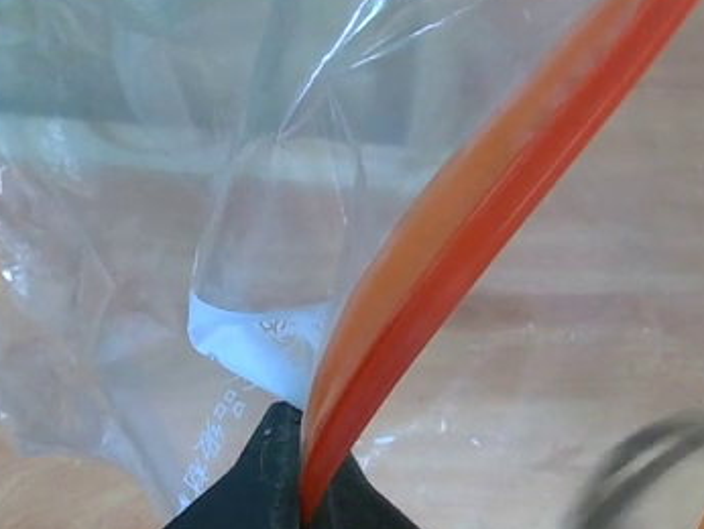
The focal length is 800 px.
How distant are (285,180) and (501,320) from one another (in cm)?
10.5

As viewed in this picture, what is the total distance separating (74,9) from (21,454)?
189 mm

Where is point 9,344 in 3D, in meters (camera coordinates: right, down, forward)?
(-0.148, 0.035, 0.334)

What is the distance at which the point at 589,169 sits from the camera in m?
0.33

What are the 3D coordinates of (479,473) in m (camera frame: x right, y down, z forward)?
(0.054, 0.089, 0.334)

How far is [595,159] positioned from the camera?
327mm

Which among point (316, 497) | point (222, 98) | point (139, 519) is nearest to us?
point (316, 497)

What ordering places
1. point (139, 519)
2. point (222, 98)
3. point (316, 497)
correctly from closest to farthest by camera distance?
point (316, 497)
point (222, 98)
point (139, 519)

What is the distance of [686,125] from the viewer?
32.6 cm

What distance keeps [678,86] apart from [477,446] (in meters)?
0.17

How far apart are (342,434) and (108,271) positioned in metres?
0.23

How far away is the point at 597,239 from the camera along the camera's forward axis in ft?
1.08

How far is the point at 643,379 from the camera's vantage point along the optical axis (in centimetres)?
33.1

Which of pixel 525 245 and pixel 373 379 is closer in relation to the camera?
pixel 373 379

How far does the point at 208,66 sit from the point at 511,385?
178 millimetres

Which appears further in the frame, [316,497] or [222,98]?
[222,98]

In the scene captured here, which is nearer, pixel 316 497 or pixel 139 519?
pixel 316 497

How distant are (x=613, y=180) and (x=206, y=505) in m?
0.27

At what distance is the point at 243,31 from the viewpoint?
0.32 metres

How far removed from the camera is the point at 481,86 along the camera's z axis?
322 millimetres

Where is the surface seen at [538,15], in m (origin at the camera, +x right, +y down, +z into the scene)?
(0.072, -0.097, 0.324)

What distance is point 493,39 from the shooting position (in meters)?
0.32

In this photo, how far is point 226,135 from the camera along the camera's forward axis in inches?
12.48
